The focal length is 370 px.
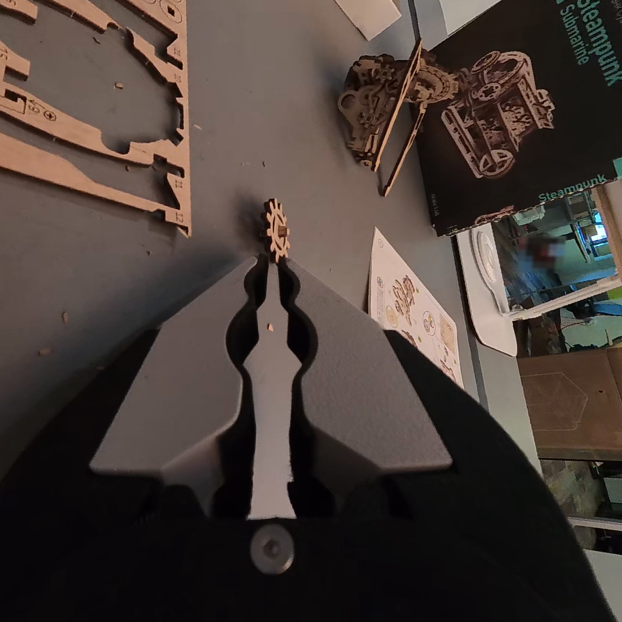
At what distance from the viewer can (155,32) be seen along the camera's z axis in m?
0.141

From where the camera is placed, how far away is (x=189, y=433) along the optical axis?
6.9cm

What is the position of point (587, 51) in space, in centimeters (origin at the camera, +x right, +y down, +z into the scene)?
(20.9, -20.0, 29.3)

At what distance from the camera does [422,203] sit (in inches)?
13.96

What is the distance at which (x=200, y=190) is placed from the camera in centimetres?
14.4

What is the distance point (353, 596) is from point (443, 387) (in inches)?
1.79

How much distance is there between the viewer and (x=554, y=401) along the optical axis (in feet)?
7.797

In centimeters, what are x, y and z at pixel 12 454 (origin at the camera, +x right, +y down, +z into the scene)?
(-7.1, 3.4, 8.3)

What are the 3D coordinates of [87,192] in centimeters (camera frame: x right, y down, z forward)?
(-6.8, -3.6, 10.5)

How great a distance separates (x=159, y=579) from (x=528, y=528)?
53 millimetres

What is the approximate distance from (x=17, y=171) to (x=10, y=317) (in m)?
0.039

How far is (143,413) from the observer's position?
7.2 cm

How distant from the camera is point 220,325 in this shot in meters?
0.095

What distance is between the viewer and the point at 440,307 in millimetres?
328

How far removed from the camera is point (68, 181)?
0.330 feet
